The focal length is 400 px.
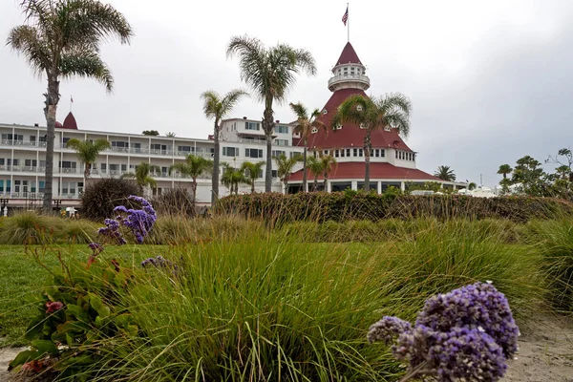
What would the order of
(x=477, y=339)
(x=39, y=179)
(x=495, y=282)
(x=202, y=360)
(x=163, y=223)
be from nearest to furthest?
1. (x=477, y=339)
2. (x=202, y=360)
3. (x=495, y=282)
4. (x=163, y=223)
5. (x=39, y=179)

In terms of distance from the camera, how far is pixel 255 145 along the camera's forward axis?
196 feet

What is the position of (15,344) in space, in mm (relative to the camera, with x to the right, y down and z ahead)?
(-2434, 1378, 3598)

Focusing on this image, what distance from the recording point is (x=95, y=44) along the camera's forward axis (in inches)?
734

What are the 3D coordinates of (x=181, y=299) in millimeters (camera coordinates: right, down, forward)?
(-631, 654, 2414)

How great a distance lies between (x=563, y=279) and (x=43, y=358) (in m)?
5.36

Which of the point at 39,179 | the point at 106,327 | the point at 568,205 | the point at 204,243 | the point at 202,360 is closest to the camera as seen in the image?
the point at 202,360

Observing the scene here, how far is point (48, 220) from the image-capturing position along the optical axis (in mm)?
11828

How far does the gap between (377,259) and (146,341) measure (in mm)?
1873

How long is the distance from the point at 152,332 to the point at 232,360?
56 centimetres

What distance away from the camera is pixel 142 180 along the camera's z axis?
48.3 metres

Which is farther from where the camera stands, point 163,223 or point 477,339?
point 163,223

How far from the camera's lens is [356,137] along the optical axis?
5375cm

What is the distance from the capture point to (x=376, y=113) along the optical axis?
1227 inches

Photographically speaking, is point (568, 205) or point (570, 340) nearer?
point (570, 340)

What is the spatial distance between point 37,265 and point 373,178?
44.0 m

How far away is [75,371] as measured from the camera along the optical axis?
2533 mm

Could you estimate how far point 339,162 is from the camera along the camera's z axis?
52.4 m

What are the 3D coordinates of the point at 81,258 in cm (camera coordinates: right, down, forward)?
(-270, 89, 528)

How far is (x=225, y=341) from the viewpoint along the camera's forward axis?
2158 millimetres

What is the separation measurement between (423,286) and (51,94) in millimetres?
19493

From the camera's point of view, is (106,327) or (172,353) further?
(106,327)

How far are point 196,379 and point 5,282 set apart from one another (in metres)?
5.22
